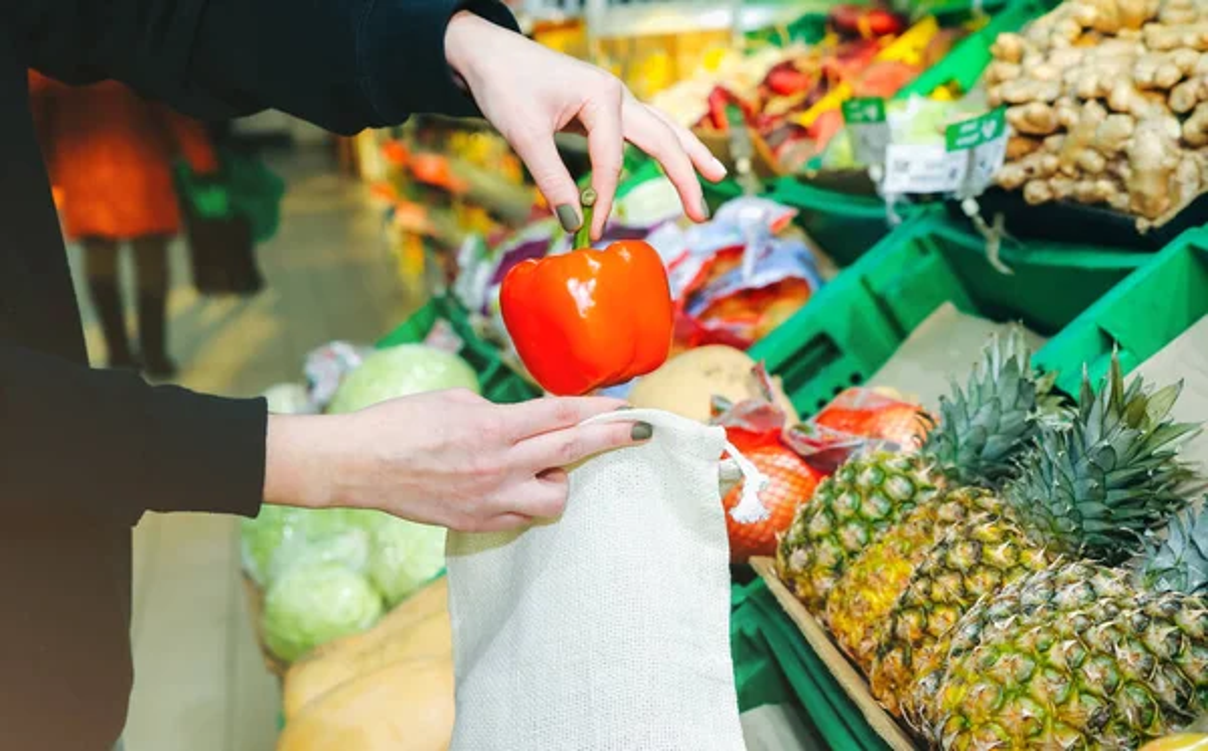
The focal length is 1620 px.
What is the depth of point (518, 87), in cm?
89.5
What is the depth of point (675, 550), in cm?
85.2
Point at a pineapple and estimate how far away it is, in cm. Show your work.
Pixel: (1037, 526)
Edges: (868, 675), (1178, 389)
Size in the image = √((1178 − 868)² + (675 − 389)²) = 422 px
Real size ≈ 23.9 cm
Distance from the camera = focal length × real size / size in the image = 1620 × 23.9 / 422 = 91.7 cm
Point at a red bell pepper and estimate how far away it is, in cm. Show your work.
Pixel: (590, 313)
Edges: (512, 339), (669, 286)
Size in the image = √((669 − 512)² + (339 − 286)²) = 166 px
Real size ≈ 9.6 cm
Distance from the camera = focal length × real size / size in the image = 1620 × 9.6 / 166 = 93.7 cm
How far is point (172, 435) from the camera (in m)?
0.791
